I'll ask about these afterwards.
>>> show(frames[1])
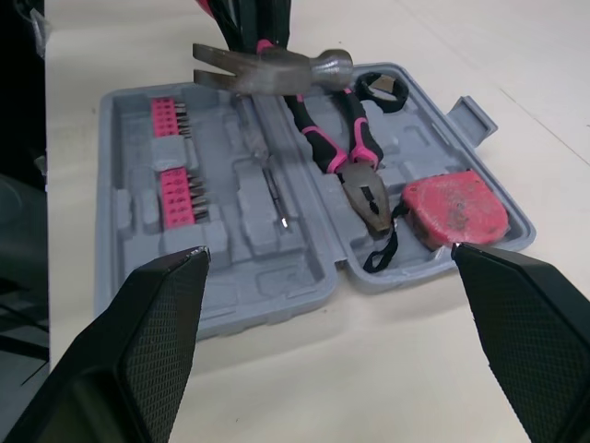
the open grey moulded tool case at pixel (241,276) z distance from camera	0.195 m.
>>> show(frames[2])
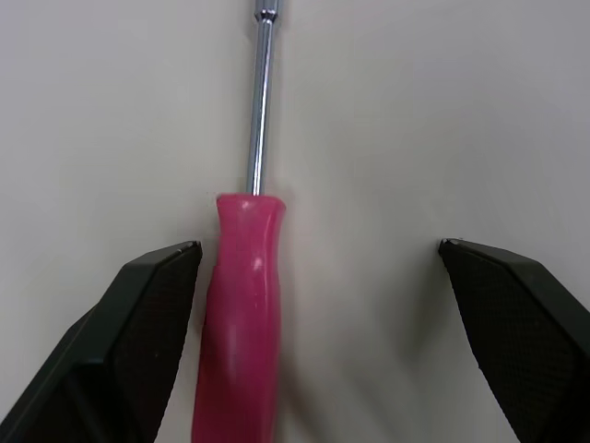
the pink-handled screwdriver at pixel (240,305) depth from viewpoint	0.090 m.
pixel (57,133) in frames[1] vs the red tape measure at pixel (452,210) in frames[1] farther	Pixel (57,133) in frames[1].
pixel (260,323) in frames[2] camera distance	0.090 m.
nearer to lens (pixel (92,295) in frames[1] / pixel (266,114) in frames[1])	Pixel (92,295) in frames[1].
